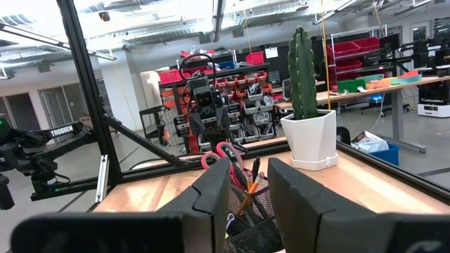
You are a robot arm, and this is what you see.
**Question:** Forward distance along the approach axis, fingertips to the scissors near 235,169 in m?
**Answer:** 0.242 m

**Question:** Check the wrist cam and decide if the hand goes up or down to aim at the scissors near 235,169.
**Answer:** down

